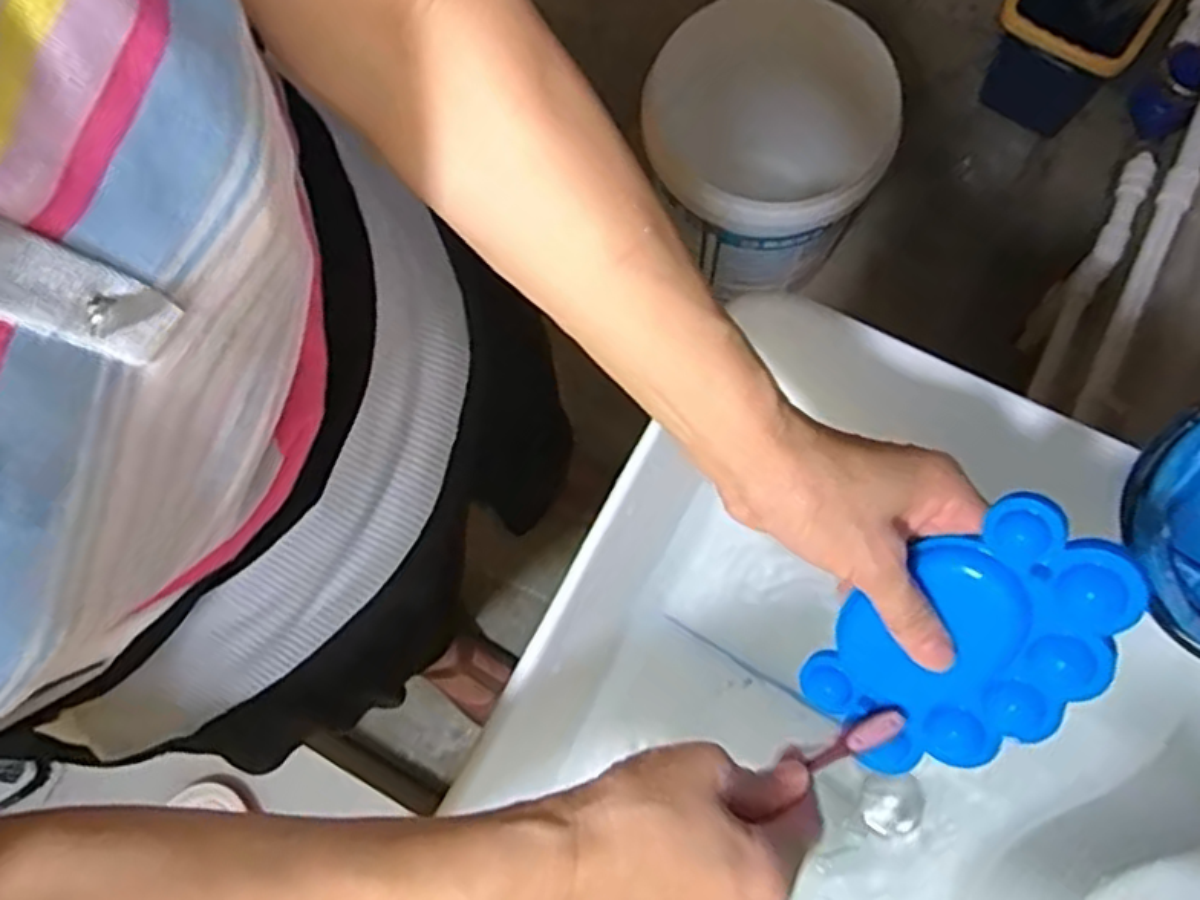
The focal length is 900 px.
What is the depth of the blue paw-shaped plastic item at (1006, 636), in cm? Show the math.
Edge pixels: (859, 761), (1120, 545)
Physical size ≈ 14.6 cm
Size in the image = √((1120 − 859)² + (761 − 545)²) = 339 px
Depth = focal length × physical size ÷ size in the image = 900 × 14.6 ÷ 339 = 38.8 cm
